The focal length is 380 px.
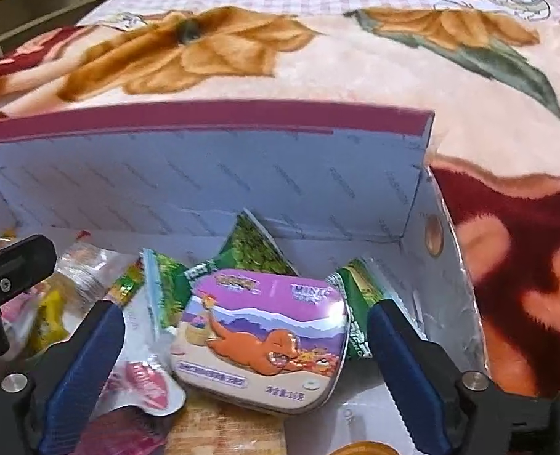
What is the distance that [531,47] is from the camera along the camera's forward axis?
42.4cm

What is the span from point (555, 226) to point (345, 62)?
288 millimetres

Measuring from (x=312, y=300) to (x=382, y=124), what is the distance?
0.077m

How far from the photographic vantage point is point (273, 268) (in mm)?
176

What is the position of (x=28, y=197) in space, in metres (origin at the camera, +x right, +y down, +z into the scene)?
(-0.170, -0.018, 0.215)

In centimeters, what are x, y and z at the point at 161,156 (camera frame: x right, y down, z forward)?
(-5.9, -3.5, 18.0)

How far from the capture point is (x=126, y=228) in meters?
0.225

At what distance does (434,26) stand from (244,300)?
0.523 metres

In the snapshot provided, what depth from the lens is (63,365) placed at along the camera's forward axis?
0.074 metres

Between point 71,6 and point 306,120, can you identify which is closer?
point 306,120

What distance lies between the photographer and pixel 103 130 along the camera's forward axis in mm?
170

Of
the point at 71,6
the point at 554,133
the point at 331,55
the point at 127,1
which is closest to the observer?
the point at 554,133

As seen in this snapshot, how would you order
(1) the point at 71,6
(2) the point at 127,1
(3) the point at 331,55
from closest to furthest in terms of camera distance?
(3) the point at 331,55 < (2) the point at 127,1 < (1) the point at 71,6

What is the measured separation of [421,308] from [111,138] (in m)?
0.175

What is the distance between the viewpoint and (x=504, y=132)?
293 mm

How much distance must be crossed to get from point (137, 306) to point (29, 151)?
0.113m

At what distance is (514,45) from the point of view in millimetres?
425

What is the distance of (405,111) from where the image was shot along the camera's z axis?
0.142m

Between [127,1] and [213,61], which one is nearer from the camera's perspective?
[213,61]

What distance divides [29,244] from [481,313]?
0.675 ft

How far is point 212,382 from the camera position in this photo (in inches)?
4.55

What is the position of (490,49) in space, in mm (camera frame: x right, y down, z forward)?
(293, -234, 416)

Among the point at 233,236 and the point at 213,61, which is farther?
the point at 213,61
